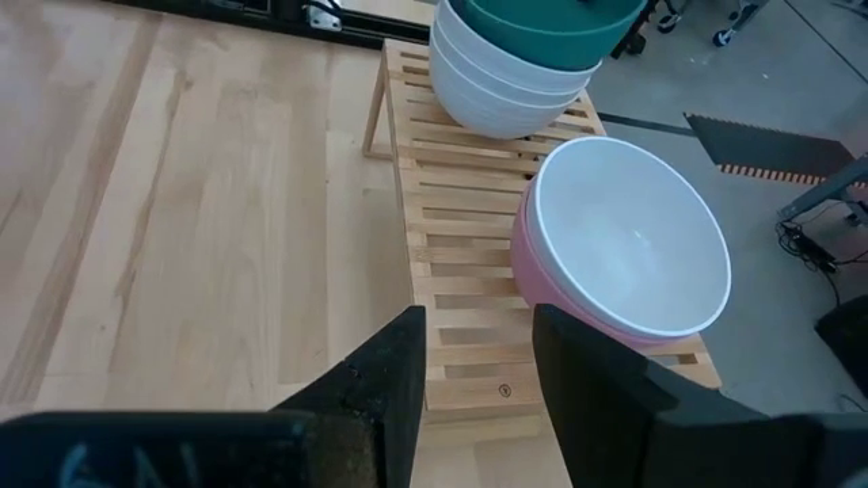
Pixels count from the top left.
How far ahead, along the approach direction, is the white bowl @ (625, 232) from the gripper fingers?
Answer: around 0.228m
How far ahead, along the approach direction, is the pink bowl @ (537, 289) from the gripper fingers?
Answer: around 0.162m
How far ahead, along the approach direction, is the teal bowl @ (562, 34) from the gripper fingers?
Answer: around 0.248m
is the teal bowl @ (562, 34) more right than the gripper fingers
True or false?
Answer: true
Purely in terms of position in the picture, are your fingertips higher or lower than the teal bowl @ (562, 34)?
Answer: lower
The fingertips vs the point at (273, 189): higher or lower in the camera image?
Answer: lower
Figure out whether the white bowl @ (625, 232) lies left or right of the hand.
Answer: right
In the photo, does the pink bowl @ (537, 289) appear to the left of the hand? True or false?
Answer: false
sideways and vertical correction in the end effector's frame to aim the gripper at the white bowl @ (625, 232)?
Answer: right: 0.137m; down: 0.054m
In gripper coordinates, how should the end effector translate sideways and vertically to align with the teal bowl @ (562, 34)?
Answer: right: 0.078m; up: 0.088m
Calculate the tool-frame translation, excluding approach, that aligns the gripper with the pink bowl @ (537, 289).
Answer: right: 0.055m; down: 0.071m
